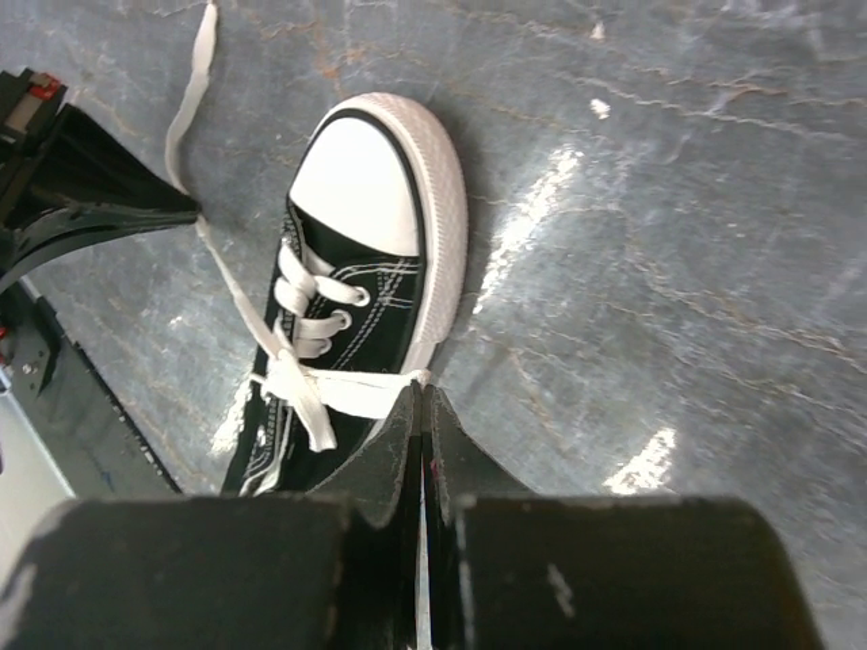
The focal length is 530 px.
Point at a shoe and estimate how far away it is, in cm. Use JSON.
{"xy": [371, 253], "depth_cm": 21.2}
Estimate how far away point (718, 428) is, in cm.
19.1
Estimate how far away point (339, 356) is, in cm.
23.9
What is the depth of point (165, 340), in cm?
36.0
